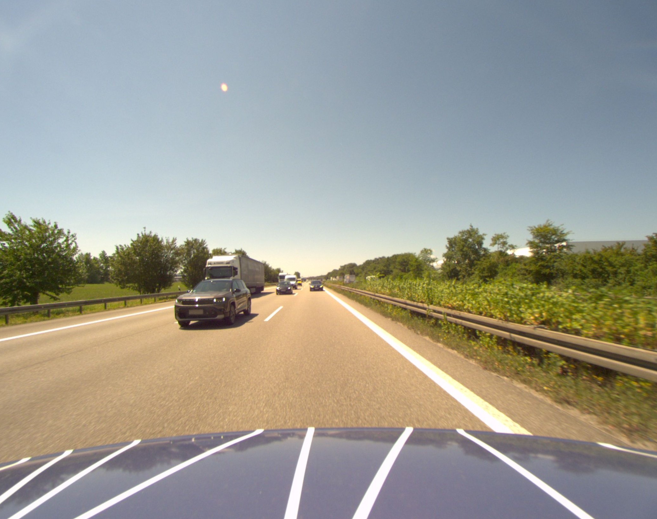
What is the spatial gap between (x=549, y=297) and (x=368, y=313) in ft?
26.8

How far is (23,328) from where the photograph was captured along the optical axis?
10.9m

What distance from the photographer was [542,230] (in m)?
33.2

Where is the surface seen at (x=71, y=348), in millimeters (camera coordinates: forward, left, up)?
(7278, 6992, -2401)

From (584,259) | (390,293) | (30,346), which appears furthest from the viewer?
(584,259)

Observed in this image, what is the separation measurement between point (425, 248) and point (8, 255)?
70369 millimetres

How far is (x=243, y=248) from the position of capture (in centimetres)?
7472

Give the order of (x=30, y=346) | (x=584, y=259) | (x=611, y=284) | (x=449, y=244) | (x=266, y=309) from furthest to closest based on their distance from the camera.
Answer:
(x=449, y=244) → (x=584, y=259) → (x=611, y=284) → (x=266, y=309) → (x=30, y=346)

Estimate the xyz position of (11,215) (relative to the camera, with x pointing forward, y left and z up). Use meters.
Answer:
(18.11, 20.91, 2.91)

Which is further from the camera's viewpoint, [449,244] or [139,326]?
[449,244]

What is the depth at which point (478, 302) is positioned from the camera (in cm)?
679

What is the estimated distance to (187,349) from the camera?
6.87m

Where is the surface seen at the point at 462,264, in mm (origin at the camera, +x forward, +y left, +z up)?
(51382, -22852, -1105)

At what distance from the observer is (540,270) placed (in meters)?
33.3

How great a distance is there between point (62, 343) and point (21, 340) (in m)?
2.43

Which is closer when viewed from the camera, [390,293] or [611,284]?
[390,293]

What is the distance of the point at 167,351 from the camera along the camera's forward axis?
6708 millimetres

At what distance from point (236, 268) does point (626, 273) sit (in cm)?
3301

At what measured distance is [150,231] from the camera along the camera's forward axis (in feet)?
104

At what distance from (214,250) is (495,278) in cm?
4740

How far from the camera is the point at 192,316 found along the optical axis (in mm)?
9132

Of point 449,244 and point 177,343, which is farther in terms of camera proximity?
point 449,244

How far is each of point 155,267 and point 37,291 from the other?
12.8 meters
